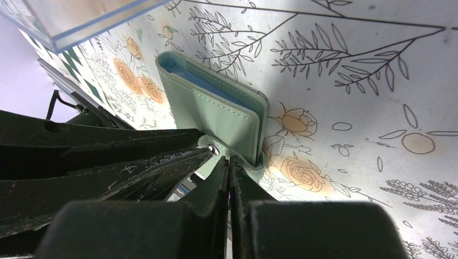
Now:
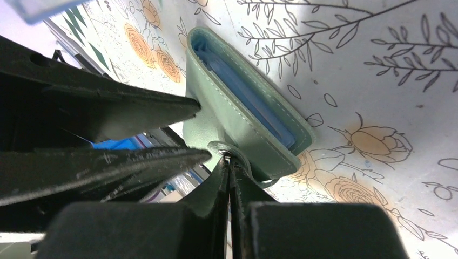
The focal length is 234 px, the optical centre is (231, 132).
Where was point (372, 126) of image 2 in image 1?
[291, 109]
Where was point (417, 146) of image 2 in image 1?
[318, 118]
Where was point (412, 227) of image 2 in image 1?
[340, 187]
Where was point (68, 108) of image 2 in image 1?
moved
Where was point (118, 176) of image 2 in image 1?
moved
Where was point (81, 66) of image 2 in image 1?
[77, 103]
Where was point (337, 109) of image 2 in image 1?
[268, 101]
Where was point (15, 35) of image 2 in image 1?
[16, 80]
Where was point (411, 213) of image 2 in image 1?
[335, 175]
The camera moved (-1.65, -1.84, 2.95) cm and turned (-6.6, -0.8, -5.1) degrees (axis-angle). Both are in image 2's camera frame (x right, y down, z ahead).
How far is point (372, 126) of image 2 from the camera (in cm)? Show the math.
In image 1: (291, 109)
Lens distortion: small
Corrected for the turn = (291, 109) rotated by (6.6, 0.8, 5.1) degrees = (299, 87)
Parallax in x = 299 - 372 = -73 px
Pixels from centre = 299 - 231 = 68 px
Depth = (focal length * move right - pixels from centre * move ahead) / parallax = (234 * (-1.65) - 68 * 2.95) / (-73) = (-386.1 - 200.6) / (-73) = -586.7 / (-73) = 8.0 cm
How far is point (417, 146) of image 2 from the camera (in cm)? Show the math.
In image 1: (318, 118)
Lens distortion: small
Corrected for the turn = (318, 118) rotated by (6.6, 0.8, 5.1) degrees = (325, 99)
Parallax in x = 325 - 417 = -92 px
Pixels from centre = 325 - 231 = 94 px
Depth = (focal length * move right - pixels from centre * move ahead) / parallax = (234 * (-1.65) - 94 * 2.95) / (-92) = (-386.1 - 277.3) / (-92) = -663.4 / (-92) = 7.2 cm
